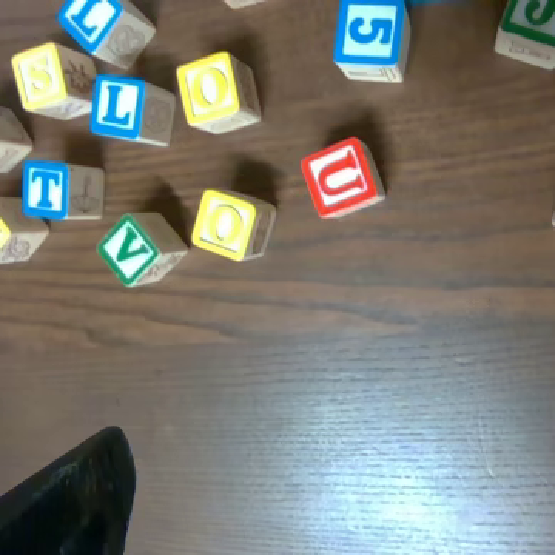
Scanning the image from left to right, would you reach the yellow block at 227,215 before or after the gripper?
before
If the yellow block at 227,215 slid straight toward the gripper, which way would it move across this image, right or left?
right
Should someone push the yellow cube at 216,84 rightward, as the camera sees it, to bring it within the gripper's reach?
yes
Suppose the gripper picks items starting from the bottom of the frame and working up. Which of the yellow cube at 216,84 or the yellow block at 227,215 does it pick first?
the yellow block
